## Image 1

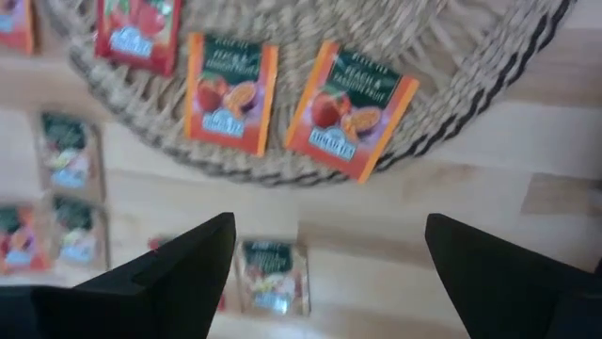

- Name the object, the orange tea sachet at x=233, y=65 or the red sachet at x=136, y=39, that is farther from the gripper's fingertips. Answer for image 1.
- the red sachet
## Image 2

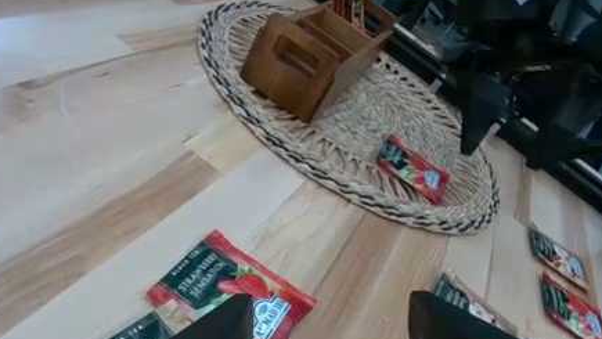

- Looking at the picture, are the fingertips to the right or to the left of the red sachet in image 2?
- left
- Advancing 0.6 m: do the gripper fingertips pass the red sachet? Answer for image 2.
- yes
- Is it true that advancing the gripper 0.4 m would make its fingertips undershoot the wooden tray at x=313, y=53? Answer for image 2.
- no
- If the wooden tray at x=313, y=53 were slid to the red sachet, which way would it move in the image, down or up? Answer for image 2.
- down
